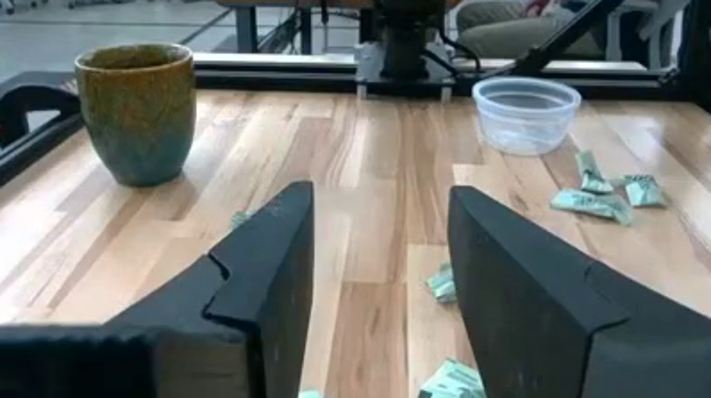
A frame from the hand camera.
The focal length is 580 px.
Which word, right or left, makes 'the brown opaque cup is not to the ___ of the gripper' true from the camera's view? right
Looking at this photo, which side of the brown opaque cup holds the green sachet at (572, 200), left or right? right
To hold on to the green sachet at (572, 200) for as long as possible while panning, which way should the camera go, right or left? right
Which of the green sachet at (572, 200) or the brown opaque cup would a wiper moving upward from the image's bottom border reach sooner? the green sachet
